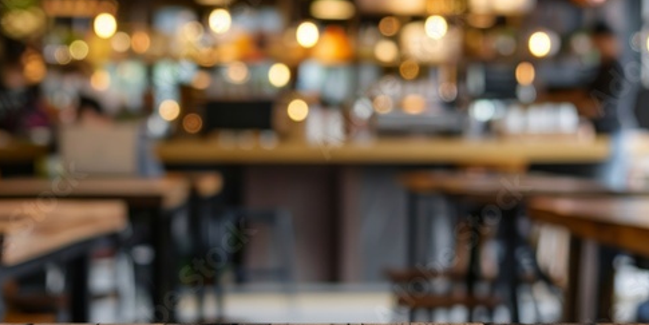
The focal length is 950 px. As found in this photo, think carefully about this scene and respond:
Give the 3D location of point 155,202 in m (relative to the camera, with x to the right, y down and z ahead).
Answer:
(-0.54, 0.13, 3.05)

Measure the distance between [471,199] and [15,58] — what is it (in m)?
7.28

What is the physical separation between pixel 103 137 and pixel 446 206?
2.66 m

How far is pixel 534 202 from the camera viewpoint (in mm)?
2607

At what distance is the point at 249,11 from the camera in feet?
27.7

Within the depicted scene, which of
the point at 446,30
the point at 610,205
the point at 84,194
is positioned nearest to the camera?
the point at 610,205

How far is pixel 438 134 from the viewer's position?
20.8ft

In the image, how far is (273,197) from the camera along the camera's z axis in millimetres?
6127

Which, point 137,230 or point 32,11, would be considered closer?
point 137,230

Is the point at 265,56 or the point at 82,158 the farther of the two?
the point at 265,56

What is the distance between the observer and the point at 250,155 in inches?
228

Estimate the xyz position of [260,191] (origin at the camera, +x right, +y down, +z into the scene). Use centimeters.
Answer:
(-42, 19, 612)

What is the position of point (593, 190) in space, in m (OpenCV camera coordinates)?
(0.98, 0.10, 3.49)

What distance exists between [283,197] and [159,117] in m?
2.60

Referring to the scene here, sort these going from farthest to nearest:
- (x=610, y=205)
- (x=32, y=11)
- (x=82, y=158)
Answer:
(x=32, y=11) → (x=82, y=158) → (x=610, y=205)

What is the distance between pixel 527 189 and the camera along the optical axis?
3428mm

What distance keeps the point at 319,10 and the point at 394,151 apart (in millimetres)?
2736

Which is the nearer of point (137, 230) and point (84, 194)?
point (84, 194)

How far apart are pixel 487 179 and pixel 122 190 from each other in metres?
1.56

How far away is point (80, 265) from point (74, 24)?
6759mm

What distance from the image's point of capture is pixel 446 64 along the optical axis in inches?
324

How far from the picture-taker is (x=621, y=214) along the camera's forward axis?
2.09 m

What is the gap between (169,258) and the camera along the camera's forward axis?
335 cm
